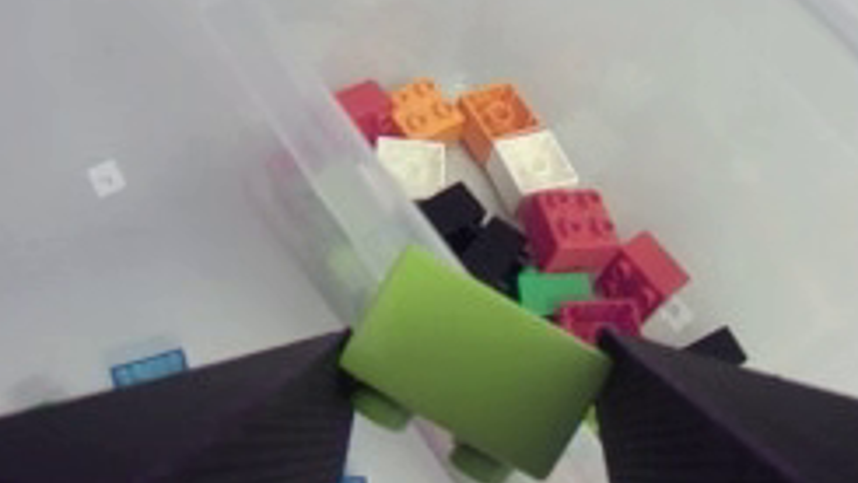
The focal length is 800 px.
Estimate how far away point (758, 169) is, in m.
0.30
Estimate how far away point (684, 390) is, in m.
0.07
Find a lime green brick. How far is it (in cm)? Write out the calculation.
Pixel: (478, 358)
Endpoints: (364, 307), (571, 440)
Size in the image = sqrt((571 - 364)**2 + (440 - 307)**2) = 246 px
Actual size ~ 3.2 cm
Depth = focal length * actual size / size in the image = 800 * 3.2 / 246 = 10.4 cm
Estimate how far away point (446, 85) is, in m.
0.42
